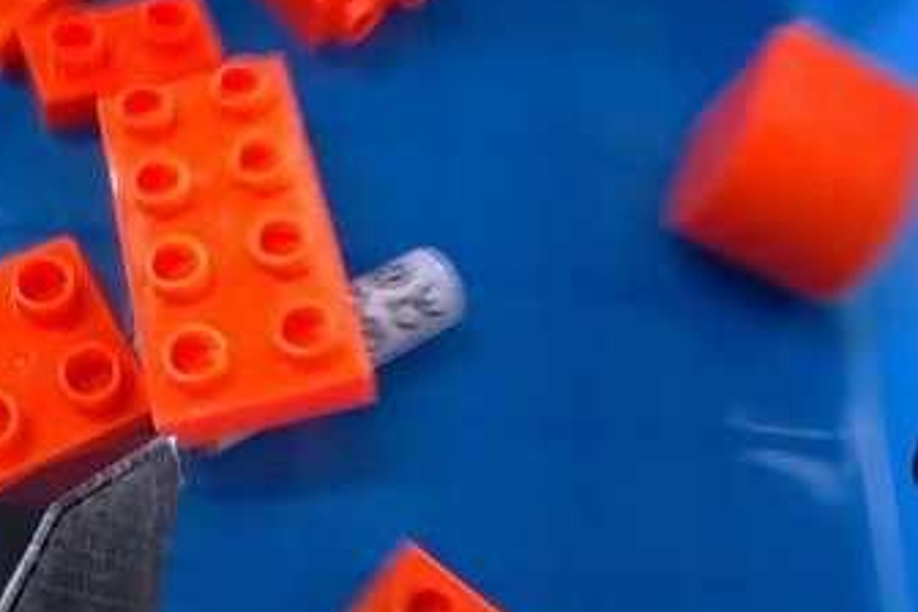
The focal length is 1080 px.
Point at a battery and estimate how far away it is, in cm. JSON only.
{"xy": [402, 299], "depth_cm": 16.6}
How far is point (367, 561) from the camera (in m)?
0.159
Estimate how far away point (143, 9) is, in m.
0.172
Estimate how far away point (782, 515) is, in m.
0.176
